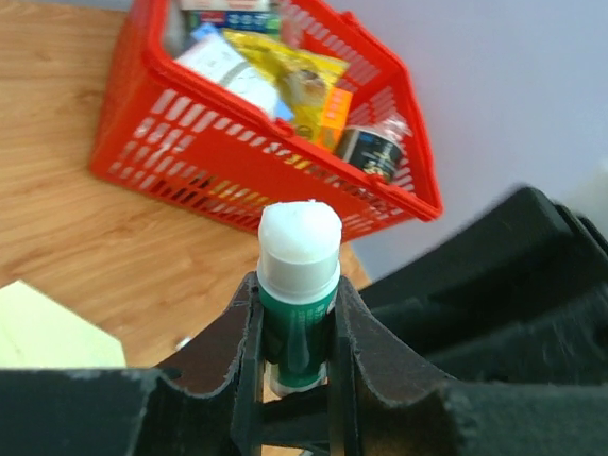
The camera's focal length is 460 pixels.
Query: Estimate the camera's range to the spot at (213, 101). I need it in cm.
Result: 42.3 centimeters
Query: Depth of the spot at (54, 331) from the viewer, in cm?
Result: 46.5 centimeters
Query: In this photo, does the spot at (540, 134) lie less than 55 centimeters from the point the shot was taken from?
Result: no
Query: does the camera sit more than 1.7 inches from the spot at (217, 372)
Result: yes
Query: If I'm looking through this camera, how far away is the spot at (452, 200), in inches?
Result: 32.1 inches
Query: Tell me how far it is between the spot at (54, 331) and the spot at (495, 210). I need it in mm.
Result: 459 millimeters
